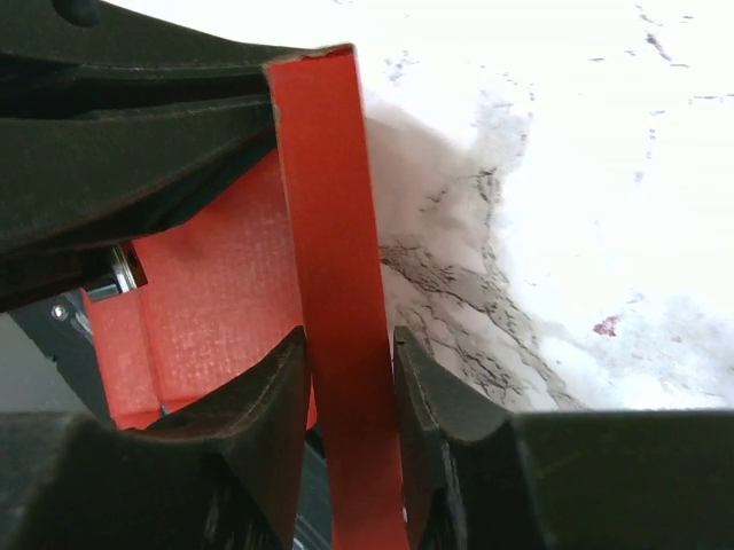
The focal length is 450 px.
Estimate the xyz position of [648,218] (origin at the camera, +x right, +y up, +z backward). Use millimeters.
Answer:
(95, 20, -153)

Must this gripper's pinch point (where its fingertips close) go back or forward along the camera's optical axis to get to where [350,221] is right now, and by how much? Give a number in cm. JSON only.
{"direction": "back", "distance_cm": 2.8}

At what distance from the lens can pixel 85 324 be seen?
304 mm

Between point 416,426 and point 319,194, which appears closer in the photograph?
point 416,426

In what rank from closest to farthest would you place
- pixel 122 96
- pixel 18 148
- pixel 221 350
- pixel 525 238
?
1. pixel 18 148
2. pixel 122 96
3. pixel 525 238
4. pixel 221 350

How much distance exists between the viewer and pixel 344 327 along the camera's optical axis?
126 millimetres

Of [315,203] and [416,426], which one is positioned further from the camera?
[315,203]

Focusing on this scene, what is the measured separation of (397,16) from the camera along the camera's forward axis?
0.178 meters

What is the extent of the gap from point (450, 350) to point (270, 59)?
0.131m

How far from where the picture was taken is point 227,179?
0.152 metres

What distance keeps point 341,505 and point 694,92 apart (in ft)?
0.560

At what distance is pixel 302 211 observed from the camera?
0.392 feet

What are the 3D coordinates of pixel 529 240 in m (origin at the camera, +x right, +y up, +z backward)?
(0.061, 0.014, -0.171)

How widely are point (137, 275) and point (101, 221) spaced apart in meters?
0.041

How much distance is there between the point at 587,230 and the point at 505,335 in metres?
0.051

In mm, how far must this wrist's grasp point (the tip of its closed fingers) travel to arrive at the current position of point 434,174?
77

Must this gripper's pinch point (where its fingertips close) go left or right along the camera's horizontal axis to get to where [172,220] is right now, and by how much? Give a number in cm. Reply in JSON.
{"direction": "left", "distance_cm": 6.0}

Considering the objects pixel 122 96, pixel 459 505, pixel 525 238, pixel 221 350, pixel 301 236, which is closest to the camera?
pixel 459 505

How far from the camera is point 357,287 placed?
0.124m

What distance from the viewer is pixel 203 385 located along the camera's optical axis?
0.676 ft

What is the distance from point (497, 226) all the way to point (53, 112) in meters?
0.143

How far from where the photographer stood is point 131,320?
20.3 cm

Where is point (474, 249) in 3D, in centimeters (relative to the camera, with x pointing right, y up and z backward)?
(4.2, 1.1, -18.2)

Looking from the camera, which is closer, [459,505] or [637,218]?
[459,505]

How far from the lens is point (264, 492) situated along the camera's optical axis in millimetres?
84

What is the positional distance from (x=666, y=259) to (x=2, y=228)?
0.591 feet

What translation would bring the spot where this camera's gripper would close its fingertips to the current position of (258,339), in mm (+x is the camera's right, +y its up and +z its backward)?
(-45, -9, -58)
